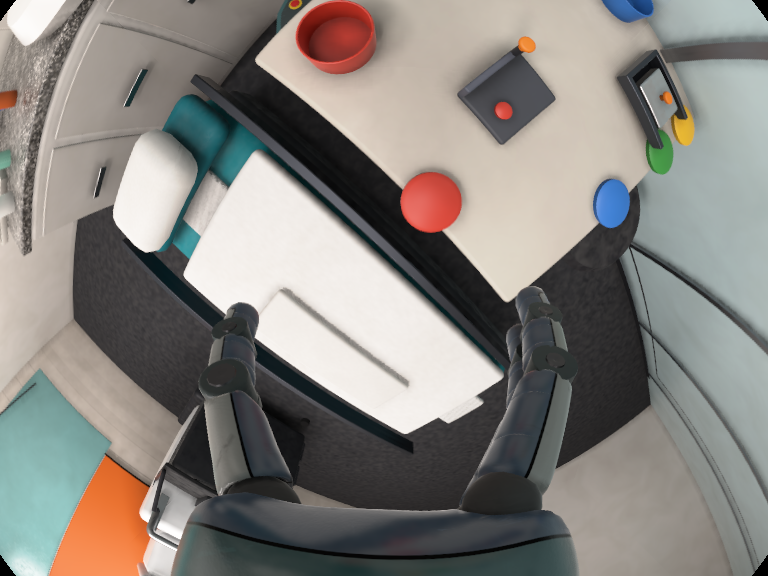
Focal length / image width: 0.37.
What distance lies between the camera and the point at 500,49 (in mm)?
281

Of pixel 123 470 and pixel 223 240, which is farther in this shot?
pixel 123 470

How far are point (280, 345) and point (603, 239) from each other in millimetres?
1155

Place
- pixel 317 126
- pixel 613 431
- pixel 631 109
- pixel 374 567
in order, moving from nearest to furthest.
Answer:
pixel 374 567, pixel 631 109, pixel 317 126, pixel 613 431

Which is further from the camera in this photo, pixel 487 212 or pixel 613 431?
pixel 613 431

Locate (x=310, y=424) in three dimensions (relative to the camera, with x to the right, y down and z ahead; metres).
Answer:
(-0.567, 1.054, 1.952)

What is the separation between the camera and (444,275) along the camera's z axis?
1183 millimetres

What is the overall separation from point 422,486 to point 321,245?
290.1 centimetres

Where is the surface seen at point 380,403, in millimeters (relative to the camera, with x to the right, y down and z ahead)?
(-14, 450, 1035)

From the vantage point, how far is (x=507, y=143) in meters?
0.351

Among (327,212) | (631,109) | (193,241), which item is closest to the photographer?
(631,109)

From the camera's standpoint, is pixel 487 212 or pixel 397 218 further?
pixel 397 218

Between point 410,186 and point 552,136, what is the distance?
0.245m

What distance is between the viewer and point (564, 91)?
29.9 centimetres

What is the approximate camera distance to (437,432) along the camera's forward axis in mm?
1954

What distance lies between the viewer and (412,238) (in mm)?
1254

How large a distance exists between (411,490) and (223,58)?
378.6 centimetres

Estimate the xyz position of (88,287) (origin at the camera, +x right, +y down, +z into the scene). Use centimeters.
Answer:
(-252.3, -0.4, 145.2)

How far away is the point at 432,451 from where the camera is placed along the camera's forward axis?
2101mm

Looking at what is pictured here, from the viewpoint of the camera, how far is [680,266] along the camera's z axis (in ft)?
2.112

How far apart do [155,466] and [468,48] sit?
3.282 meters

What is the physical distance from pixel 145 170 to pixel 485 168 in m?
0.774

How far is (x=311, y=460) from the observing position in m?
2.261
